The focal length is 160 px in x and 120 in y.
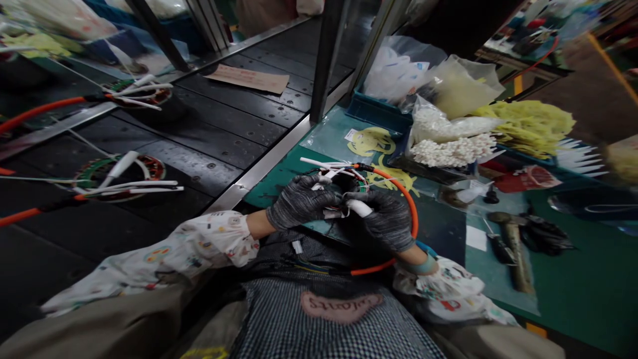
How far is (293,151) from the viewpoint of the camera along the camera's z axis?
40.4cm

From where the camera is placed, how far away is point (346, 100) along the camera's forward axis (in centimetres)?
51.7

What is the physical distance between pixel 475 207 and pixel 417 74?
0.471 metres

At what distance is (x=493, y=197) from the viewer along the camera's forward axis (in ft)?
1.393

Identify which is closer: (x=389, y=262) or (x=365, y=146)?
(x=389, y=262)

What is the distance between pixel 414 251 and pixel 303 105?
1.820ft

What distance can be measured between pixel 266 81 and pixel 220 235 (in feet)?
1.986

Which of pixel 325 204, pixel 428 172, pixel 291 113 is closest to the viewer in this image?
pixel 325 204

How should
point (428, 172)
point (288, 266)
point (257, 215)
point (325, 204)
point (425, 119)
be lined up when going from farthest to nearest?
point (428, 172)
point (288, 266)
point (425, 119)
point (257, 215)
point (325, 204)

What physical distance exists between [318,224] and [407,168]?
31.2 centimetres

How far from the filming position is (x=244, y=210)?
0.411 metres

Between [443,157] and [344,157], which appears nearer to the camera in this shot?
[443,157]

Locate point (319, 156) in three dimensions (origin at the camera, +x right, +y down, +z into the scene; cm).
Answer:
(0.9, -8.5, 41.2)

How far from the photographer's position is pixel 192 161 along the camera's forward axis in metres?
0.370

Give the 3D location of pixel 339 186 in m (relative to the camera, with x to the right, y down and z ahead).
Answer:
(0.055, 0.020, 0.381)

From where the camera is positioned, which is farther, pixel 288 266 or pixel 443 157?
pixel 288 266

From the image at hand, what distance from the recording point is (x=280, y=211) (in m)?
0.264

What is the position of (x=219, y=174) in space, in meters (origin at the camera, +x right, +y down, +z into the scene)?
(-0.224, -0.019, 0.360)

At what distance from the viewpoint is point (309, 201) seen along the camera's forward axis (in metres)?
0.243

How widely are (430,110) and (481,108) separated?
22.8 centimetres

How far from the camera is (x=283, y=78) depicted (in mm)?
522

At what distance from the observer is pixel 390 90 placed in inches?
15.37

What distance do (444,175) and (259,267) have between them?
0.549 m
